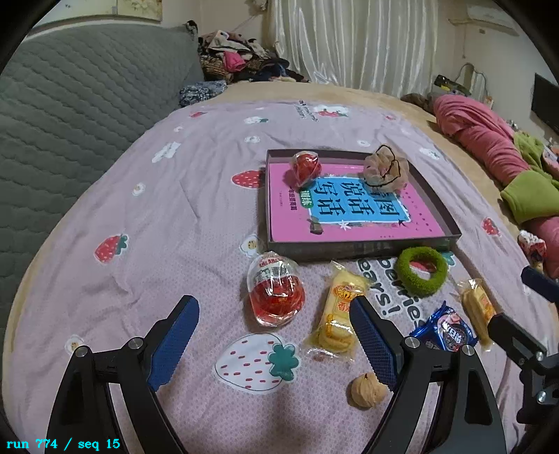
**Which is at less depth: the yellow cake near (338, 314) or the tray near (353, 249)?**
The yellow cake is the nearer one.

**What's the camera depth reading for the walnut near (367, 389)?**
Somewhere near 14.0 cm.

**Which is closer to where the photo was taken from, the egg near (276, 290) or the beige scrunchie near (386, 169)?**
The egg is closer.

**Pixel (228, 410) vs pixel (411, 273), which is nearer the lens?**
Looks like pixel (228, 410).

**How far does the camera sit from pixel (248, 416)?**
Somewhere near 13.9 cm.

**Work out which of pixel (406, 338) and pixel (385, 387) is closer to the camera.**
Pixel (406, 338) is in front.

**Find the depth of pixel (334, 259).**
Somewhere near 26.5 cm.

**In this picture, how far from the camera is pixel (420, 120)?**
The depth is 79.1 cm.

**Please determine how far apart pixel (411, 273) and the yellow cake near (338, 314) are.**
Roughly 11.1 cm.

